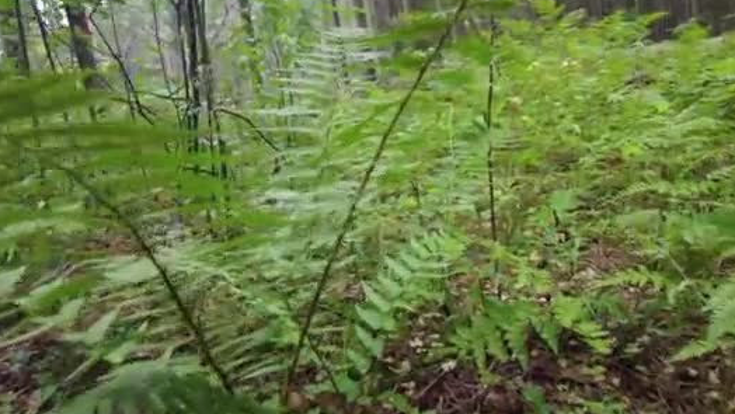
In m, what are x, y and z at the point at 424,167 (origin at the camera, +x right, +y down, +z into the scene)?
(0.17, -0.11, 1.93)

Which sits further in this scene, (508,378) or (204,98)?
(204,98)

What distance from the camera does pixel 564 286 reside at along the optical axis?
1777mm

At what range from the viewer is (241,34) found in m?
3.36

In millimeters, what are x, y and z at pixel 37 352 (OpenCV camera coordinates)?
(-966, 427, 1959)

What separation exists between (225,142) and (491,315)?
1.07m

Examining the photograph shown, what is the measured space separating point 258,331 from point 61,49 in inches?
135

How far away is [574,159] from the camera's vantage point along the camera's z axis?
2.35 m

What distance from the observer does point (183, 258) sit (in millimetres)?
1319

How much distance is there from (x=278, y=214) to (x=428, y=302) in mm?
486

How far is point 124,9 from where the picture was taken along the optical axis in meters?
4.00

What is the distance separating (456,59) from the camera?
6.91ft

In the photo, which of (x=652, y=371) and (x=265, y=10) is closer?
(x=652, y=371)

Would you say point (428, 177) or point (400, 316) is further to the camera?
point (428, 177)

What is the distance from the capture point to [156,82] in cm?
375

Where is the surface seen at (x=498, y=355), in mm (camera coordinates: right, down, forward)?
(267, 302, 1347)

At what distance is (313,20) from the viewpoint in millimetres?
3435

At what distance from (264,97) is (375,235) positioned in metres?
1.10

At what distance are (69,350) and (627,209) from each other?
1.64m

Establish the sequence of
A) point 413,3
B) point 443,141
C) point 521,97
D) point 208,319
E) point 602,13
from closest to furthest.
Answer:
point 208,319, point 443,141, point 521,97, point 602,13, point 413,3

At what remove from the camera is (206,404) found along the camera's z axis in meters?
1.01

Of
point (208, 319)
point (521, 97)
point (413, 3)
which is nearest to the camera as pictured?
point (208, 319)

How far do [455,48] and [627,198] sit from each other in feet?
3.76
